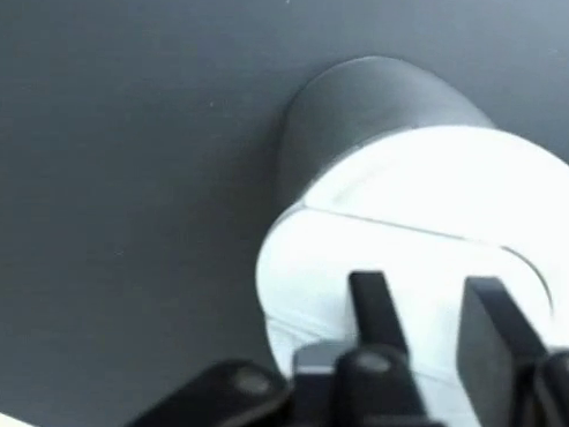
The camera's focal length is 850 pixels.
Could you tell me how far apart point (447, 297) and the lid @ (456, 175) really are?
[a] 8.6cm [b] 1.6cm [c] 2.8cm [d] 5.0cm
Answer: [c] 2.8cm
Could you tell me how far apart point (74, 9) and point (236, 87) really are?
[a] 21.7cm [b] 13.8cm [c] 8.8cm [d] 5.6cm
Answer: [c] 8.8cm
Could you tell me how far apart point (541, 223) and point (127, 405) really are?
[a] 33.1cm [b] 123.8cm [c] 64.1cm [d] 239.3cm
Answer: [a] 33.1cm
